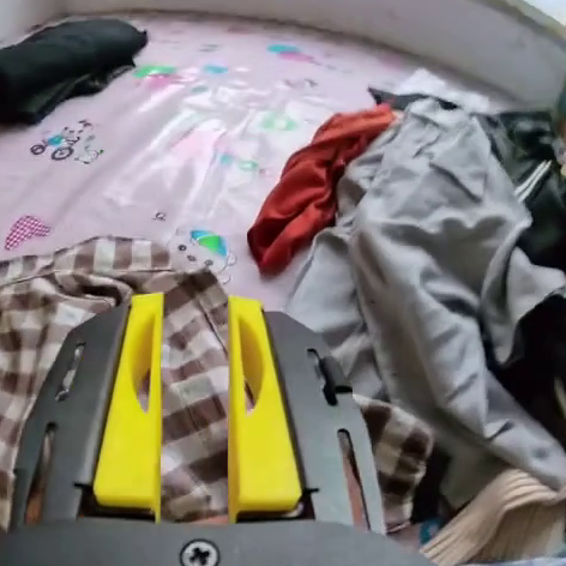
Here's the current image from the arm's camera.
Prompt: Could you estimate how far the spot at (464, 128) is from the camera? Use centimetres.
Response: 47.9 centimetres

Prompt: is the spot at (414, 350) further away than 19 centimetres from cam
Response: Yes

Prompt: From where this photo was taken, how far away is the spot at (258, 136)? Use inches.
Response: 25.9 inches

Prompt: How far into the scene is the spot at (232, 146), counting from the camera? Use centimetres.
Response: 61.8 centimetres

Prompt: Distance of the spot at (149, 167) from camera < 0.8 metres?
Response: Yes

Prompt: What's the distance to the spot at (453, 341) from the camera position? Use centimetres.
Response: 33.4 centimetres

